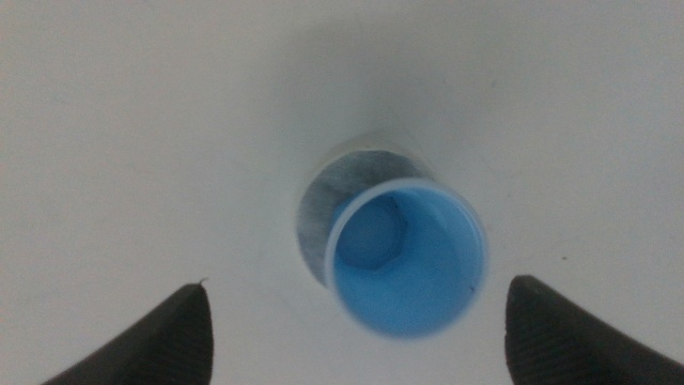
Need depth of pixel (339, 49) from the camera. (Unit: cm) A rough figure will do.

Depth: 26 centimetres.

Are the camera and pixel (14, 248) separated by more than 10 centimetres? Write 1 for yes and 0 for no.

1

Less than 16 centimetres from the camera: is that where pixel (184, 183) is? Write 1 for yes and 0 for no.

0

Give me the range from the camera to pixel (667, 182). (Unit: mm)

About 293 millimetres.

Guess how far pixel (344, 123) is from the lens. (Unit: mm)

It's about 270 millimetres away.

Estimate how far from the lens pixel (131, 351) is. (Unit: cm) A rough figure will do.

The depth is 9 centimetres.

